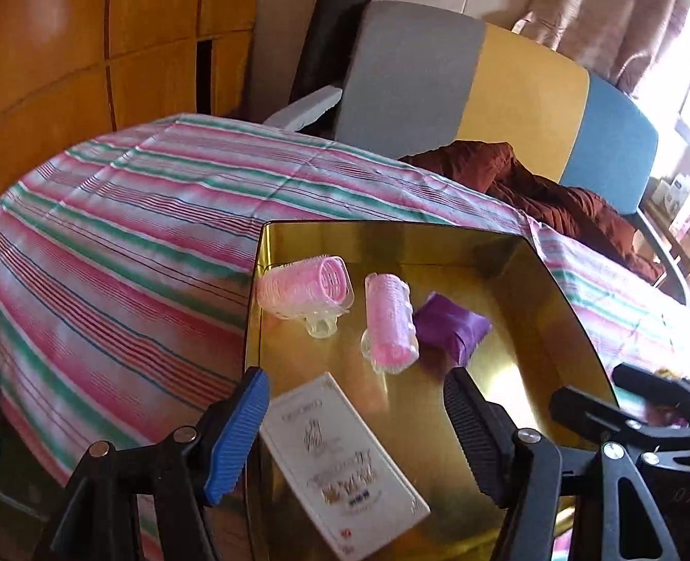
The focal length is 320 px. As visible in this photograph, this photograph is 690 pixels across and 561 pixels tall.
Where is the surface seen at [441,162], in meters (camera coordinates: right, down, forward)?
(0.187, -0.231, 0.567)

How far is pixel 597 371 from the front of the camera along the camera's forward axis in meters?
0.20

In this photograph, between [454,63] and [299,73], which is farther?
[299,73]

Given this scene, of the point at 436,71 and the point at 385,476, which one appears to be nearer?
the point at 385,476

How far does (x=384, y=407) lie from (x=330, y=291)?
0.308ft

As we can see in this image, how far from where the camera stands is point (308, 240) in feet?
0.94

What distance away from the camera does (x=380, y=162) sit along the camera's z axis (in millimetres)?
484

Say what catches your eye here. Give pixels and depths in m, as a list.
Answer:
- striped cloth [131,235]: 0.305 m
- purple packet [450,325]: 0.243 m
- white printed box [342,467]: 0.137 m
- shiny gold tin [543,286]: 0.277 m

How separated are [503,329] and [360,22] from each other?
0.98 m

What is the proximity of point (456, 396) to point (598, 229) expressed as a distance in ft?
2.11

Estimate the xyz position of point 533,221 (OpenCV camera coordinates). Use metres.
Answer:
(0.311, -0.100, 0.454)

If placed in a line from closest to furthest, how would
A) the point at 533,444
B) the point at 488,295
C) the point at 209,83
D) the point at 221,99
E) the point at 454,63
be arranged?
the point at 533,444 → the point at 488,295 → the point at 454,63 → the point at 209,83 → the point at 221,99

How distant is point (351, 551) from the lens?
107 mm

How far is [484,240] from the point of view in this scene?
308 mm

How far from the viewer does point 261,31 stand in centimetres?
99.7

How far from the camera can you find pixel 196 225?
0.33 meters

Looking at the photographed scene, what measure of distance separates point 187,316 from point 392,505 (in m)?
0.22

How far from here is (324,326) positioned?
253 millimetres
